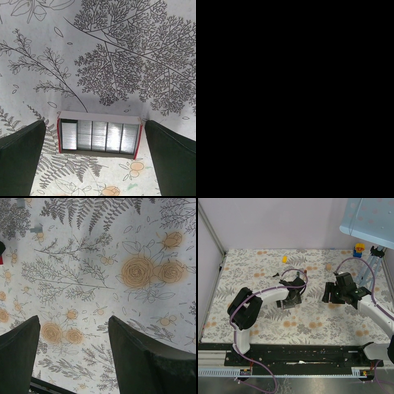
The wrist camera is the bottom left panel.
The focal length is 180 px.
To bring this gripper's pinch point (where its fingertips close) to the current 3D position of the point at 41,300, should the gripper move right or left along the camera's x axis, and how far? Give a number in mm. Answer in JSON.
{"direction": "left", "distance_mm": 76}

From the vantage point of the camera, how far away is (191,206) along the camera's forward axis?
217 mm

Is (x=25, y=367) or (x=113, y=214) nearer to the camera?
(x=25, y=367)

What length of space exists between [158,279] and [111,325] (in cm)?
13.1

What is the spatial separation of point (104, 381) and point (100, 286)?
0.16 m

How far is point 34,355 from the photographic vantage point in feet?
0.40

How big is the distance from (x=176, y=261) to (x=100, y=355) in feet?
0.58

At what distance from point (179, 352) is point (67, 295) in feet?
0.71

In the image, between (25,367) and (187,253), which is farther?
(187,253)

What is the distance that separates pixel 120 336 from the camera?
112mm

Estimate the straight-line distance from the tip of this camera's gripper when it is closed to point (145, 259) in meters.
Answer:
0.14

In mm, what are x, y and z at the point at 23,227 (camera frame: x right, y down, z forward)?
(-117, -108, 265)

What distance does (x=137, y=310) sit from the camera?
25.9 centimetres

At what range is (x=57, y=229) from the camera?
0.26 m

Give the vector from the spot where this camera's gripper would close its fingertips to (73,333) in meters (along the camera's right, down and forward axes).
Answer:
(-0.020, 0.042, 0.143)

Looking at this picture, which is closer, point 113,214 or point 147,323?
point 113,214

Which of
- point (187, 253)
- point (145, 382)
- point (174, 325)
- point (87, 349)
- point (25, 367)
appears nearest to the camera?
point (145, 382)

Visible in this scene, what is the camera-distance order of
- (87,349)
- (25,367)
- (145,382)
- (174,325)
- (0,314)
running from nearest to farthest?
(145,382), (25,367), (174,325), (87,349), (0,314)

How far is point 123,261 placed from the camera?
24.7 cm

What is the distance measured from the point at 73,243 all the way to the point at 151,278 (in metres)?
0.12

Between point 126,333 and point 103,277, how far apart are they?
0.532 feet

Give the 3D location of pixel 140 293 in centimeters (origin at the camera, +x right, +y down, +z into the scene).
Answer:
(5.7, -0.4, 25.3)

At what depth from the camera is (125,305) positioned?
0.26m

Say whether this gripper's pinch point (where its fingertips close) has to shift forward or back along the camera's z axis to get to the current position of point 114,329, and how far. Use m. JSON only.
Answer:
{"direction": "back", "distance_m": 0.021}

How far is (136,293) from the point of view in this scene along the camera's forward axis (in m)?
0.25

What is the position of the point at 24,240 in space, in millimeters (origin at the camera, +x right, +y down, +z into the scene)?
(-118, -88, 270)

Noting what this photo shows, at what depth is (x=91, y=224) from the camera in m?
0.24
